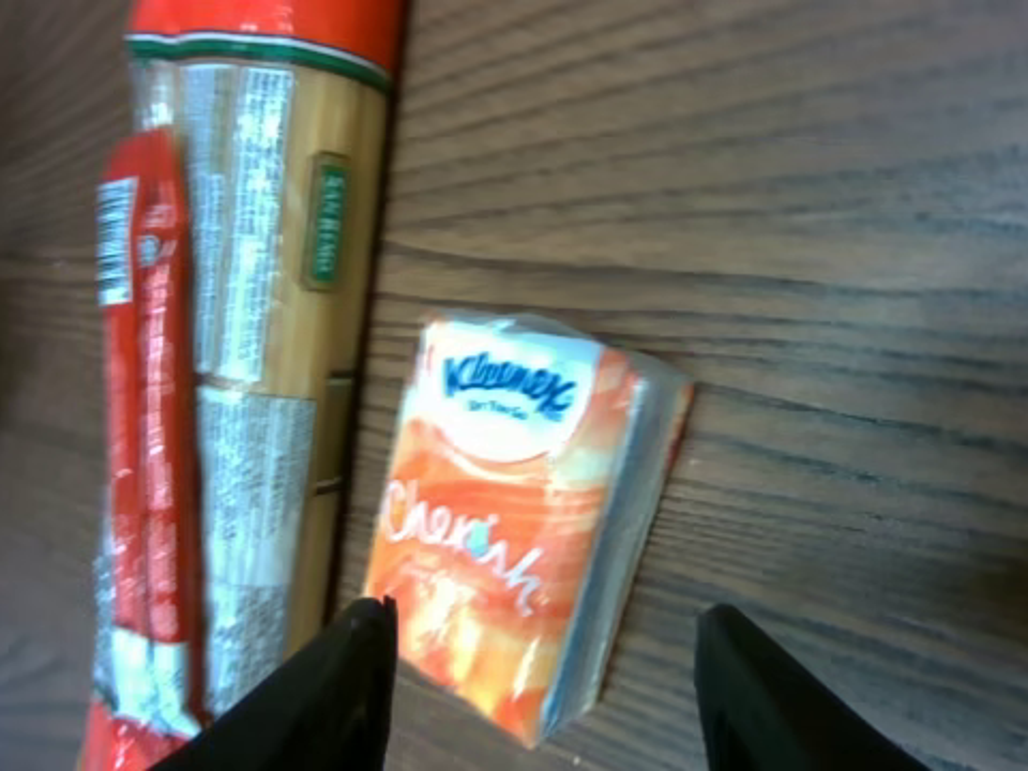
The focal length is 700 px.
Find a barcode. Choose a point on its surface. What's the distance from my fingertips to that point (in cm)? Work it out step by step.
Where the fingertips would meet: pixel (549, 637), depth ~ 9.5 cm
Barcode: pixel (116, 191), depth ~ 17.6 cm
Forward = object depth - fingertip depth = 17.6 - 9.5 = 8.1 cm
Right of the fingertips ~ -11.1 cm
Down from the fingertips ~ -8.4 cm
Straight-line distance = sqrt(forward**2 + right**2 + down**2) = sqrt(8.1**2 + (-11.1)**2 + (-8.4)**2) = 16.1 cm
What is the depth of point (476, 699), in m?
0.129
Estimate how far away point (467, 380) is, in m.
0.131
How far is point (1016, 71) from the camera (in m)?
0.111
